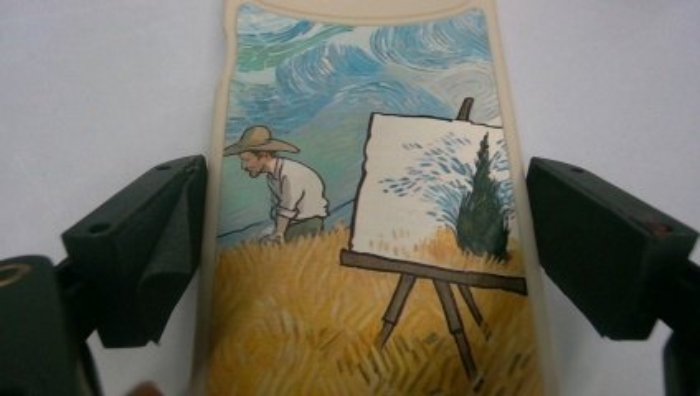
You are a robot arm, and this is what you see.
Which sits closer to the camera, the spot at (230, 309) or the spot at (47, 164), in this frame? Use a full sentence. Measured from the camera, the closer of the spot at (230, 309) and the spot at (47, 164) is the spot at (230, 309).
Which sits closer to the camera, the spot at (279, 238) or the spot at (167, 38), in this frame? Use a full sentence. Measured from the camera, the closer of the spot at (279, 238) and the spot at (167, 38) is the spot at (279, 238).
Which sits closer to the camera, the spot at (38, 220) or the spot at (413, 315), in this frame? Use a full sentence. Measured from the camera, the closer of the spot at (38, 220) and the spot at (413, 315) is the spot at (413, 315).
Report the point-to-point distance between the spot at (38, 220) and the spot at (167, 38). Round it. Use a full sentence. distance from the spot at (38, 220) to the spot at (167, 38) is roughly 7 cm
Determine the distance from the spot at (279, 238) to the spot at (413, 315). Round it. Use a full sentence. The segment joining the spot at (279, 238) and the spot at (413, 315) has a length of 3 cm.
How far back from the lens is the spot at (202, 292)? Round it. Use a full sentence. Relative to the camera, the spot at (202, 292) sits at a depth of 8 cm.
